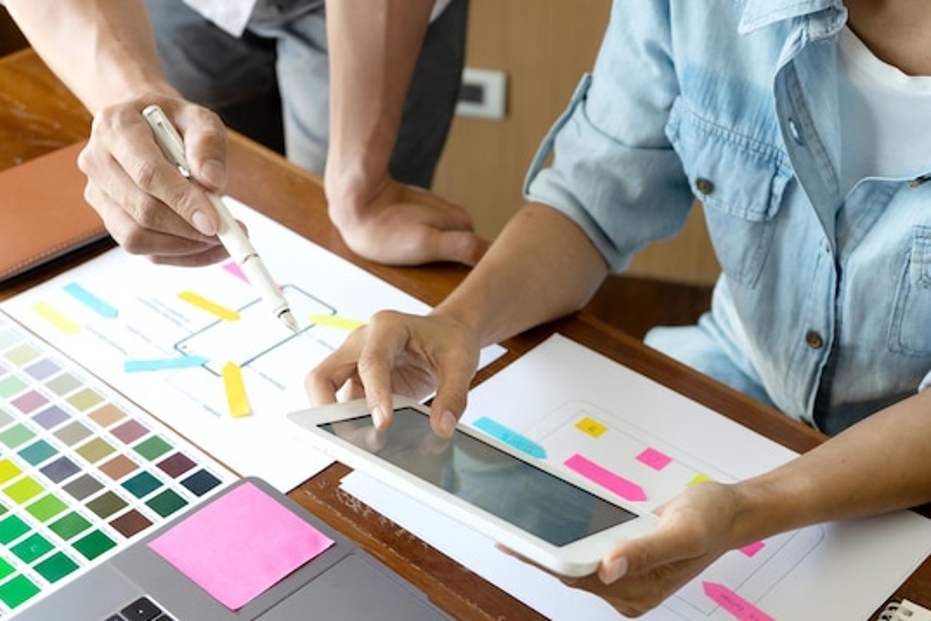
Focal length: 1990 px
For a two-finger grasp, how wide is the pink sticky note at 240,545? -> 2.5 inches
Okay, and how long is the pen at 224,221? -> 6.2 inches
distance from the pink sticky note at 240,545 to the white tablet at 481,484? -> 6.0 inches
From the image, estimate how long the white paper sheet at 186,332 really is. -> 12.5 inches
Depth to the white paper sheet at 186,332, please. -> 50.0 inches
longest dimension the white tablet at 481,484 -> 7.6 inches
Let me check the distance from the pen at 224,221 to the white paper sheet at 186,332. -> 4.8 inches
